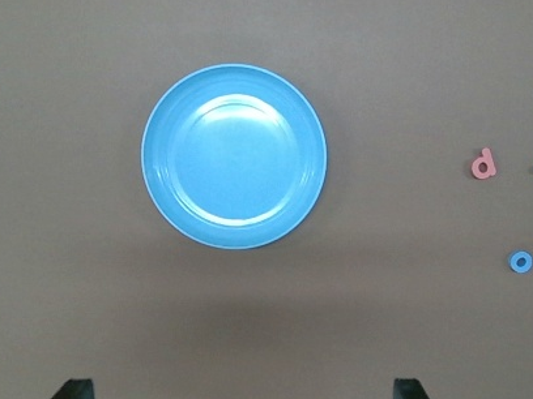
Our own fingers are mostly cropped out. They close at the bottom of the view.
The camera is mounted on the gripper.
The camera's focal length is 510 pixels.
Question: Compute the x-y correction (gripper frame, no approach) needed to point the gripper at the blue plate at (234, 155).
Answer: Left by 0.037 m / up by 0.075 m

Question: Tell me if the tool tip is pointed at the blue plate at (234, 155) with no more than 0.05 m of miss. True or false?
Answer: False

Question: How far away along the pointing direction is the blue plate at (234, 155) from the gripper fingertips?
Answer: About 0.399 m

